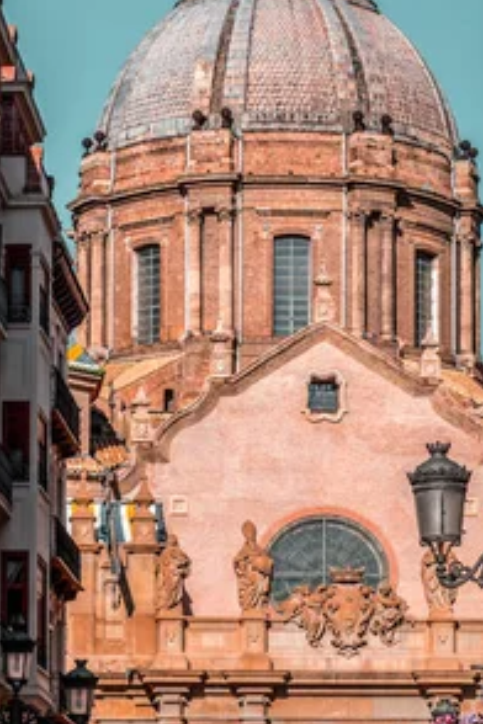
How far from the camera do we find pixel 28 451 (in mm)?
56391

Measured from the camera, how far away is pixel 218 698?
79.2 metres

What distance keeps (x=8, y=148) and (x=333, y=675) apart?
85.2ft

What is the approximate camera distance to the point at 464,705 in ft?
256

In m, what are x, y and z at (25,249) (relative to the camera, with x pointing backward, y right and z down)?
(-57.47, -4.16, -2.16)

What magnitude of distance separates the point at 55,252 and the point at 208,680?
2070cm

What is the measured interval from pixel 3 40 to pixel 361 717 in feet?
94.4

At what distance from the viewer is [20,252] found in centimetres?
5747

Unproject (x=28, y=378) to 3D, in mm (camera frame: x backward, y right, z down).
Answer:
(-56125, -4021, 303)

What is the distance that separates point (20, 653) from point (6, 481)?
1881 centimetres

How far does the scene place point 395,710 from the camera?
79541 mm

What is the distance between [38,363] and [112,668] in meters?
24.1

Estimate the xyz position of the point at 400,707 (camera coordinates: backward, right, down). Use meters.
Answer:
(-79.48, 4.26, 9.28)

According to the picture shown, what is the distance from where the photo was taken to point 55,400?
61.8 meters

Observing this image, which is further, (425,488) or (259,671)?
(259,671)

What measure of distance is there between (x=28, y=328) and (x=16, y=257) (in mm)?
1678

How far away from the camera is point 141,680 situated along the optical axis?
78.8 m

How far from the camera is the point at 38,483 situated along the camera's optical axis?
57007 mm

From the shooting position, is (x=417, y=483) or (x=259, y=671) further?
(x=259, y=671)

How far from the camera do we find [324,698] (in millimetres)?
79696
